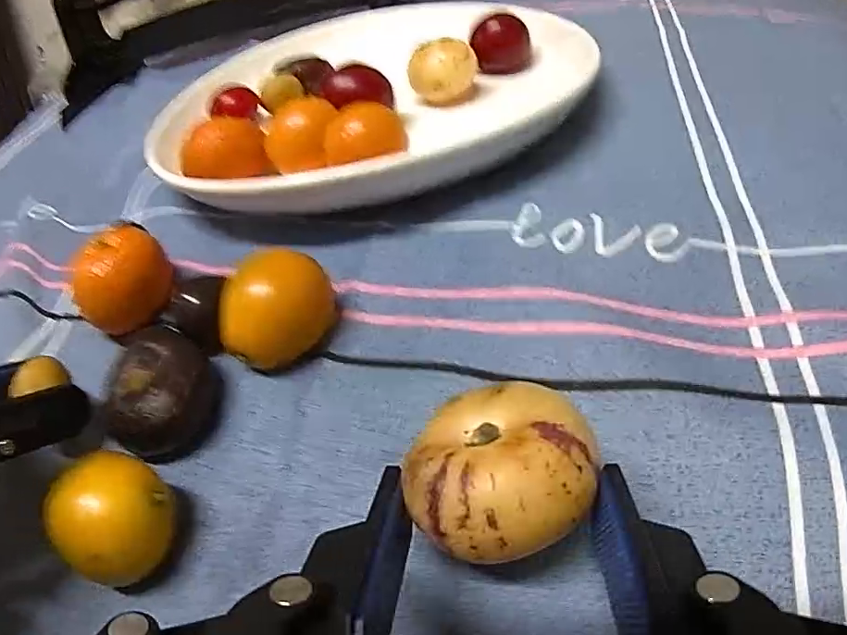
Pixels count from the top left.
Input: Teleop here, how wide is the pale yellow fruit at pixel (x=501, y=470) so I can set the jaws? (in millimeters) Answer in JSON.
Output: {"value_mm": 40}
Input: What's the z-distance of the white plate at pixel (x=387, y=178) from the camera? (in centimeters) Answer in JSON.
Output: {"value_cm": 20.5}
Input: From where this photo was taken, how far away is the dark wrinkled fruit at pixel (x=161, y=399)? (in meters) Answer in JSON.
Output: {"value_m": 0.153}
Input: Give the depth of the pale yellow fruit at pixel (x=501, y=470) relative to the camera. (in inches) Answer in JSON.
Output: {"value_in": 4.2}
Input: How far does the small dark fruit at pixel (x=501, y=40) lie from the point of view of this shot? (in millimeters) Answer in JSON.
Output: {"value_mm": 303}
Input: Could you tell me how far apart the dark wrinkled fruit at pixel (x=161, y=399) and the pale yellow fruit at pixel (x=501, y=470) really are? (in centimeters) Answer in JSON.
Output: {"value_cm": 11.7}
